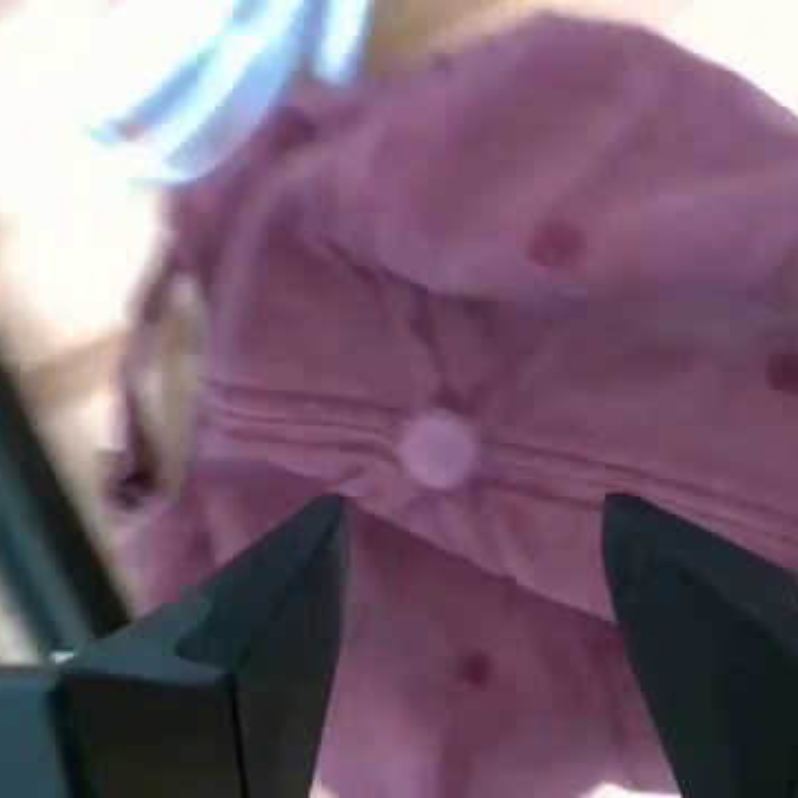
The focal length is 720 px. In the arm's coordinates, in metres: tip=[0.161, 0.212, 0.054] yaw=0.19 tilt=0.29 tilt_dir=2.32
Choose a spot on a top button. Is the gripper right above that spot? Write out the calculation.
Top button: at (437, 433)
Where the gripper would land: (496, 478)
Gap right in the image ~ -0.011 m
Gap up in the image ~ 0.009 m
Image right, in the arm's axes = (cos(yaw), sin(yaw)) = (cos(0.19), sin(0.19)) = (0.982, 0.189)
Image up, in the arm's axes = (-sin(yaw), cos(yaw)) = (-0.189, 0.982)
Move = gap right * image right + gap up * image up = -0.011 * (0.982, 0.189) + 0.009 * (-0.189, 0.982) = (-0.013, 0.007) m
Target = tip + move = (0.161, 0.212) + (-0.013, 0.007) = (0.148, 0.219) m
Length of the move = sqrt((-0.013)**2 + 0.007**2) = 0.015 m
Lined up (within 0.02 m)? 0.015 < 0.02, so yes
